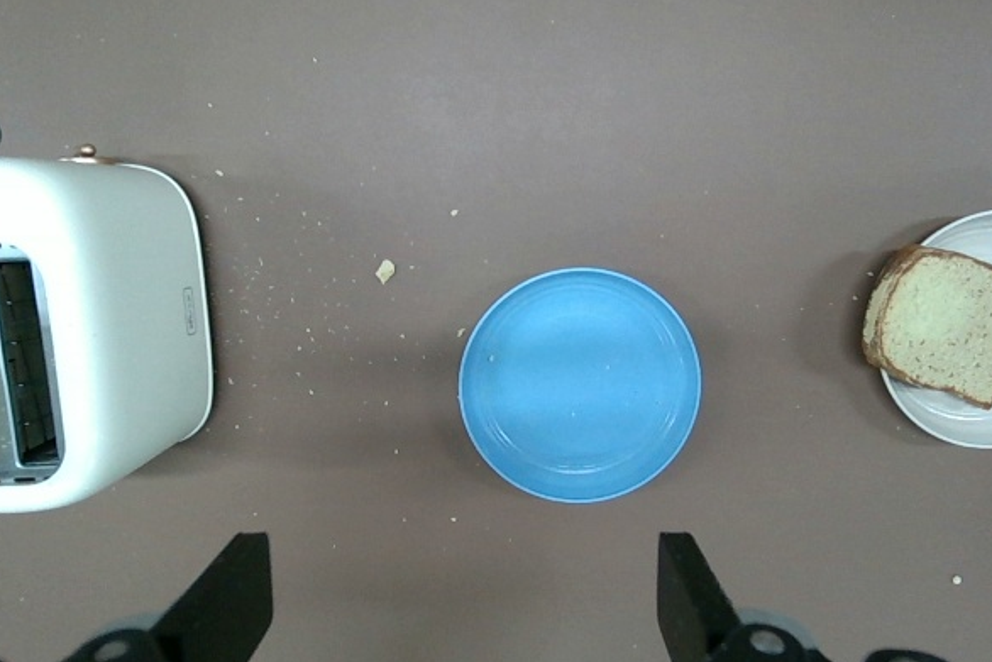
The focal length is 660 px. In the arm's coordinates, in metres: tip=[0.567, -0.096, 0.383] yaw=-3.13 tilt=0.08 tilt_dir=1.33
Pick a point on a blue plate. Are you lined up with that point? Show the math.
Blue plate: pixel (579, 383)
Spot straight below the gripper: (504, 300)
Error right in the image ~ 0.062 m
Error up in the image ~ -0.075 m
Image right, in the arm's axes = (cos(yaw), sin(yaw)) = (cos(-3.13), sin(-3.13)) = (-1.000, -0.012)
Image up, in the arm's axes = (-sin(yaw), cos(yaw)) = (0.012, -1.000)
Move = error right * image right + error up * image up = 0.062 * (-1.000, -0.012) + (-0.075) * (0.012, -1.000) = (-0.063, 0.074) m
Goal = tip + move = (0.567, -0.096) + (-0.063, 0.074) = (0.504, -0.022) m
Length of the move = sqrt((-0.063)**2 + 0.074**2) = 0.097 m
Lined up (within 0.02 m)? 0.097 >= 0.02, so no
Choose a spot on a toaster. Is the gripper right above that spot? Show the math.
Toaster: pixel (83, 244)
Spot straight below the gripper: (504, 300)
Error right in the image ~ -0.251 m
Error up in the image ~ 0.062 m
Image right, in the arm's axes = (cos(yaw), sin(yaw)) = (cos(-3.13), sin(-3.13)) = (-1.000, -0.012)
Image up, in the arm's axes = (-sin(yaw), cos(yaw)) = (0.012, -1.000)
Move = error right * image right + error up * image up = -0.251 * (-1.000, -0.012) + 0.062 * (0.012, -1.000) = (0.252, -0.059) m
Goal = tip + move = (0.567, -0.096) + (0.252, -0.059) = (0.819, -0.155) m
Length of the move = sqrt(0.252**2 + (-0.059)**2) = 0.259 m
Lined up (within 0.02 m)? 0.259 >= 0.02, so no
